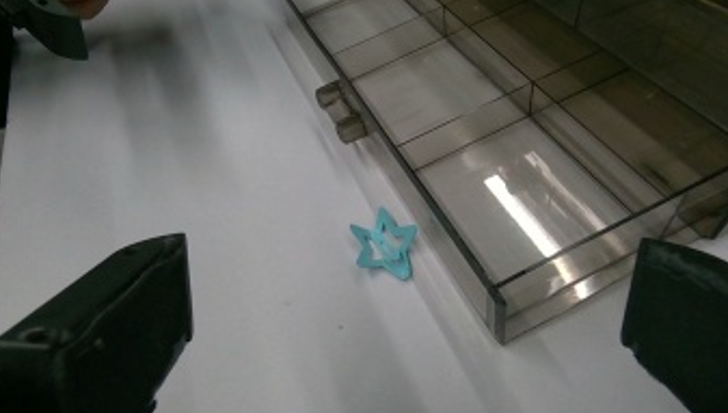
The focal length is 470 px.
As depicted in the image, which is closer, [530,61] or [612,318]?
[612,318]

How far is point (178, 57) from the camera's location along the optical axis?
28.3cm

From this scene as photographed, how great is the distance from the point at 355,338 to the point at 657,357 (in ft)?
0.313

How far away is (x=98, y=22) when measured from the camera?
330 millimetres

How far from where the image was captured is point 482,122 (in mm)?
205

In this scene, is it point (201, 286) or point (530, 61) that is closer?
point (201, 286)

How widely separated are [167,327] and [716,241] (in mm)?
170

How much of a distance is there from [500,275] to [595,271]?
0.030 meters

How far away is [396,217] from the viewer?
0.606 ft

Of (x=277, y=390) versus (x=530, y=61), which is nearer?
(x=277, y=390)

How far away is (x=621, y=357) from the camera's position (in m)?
0.139

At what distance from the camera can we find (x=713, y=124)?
0.454 feet

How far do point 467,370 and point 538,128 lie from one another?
10.7 cm

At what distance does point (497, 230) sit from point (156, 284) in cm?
12.8

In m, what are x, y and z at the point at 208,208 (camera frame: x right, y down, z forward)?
(-0.068, 0.001, 0.205)

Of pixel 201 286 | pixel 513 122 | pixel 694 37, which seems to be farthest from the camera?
pixel 513 122

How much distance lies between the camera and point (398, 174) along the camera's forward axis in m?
0.172

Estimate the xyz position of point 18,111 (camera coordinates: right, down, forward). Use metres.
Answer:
(-0.210, -0.058, 0.281)

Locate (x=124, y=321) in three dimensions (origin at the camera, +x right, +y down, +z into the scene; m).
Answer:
(-0.033, 0.016, 0.064)

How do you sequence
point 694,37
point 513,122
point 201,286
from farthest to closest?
1. point 513,122
2. point 201,286
3. point 694,37

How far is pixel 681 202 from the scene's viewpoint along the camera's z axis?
0.454 feet

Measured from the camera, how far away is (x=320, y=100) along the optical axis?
20.9 centimetres

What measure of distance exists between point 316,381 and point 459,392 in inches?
1.78
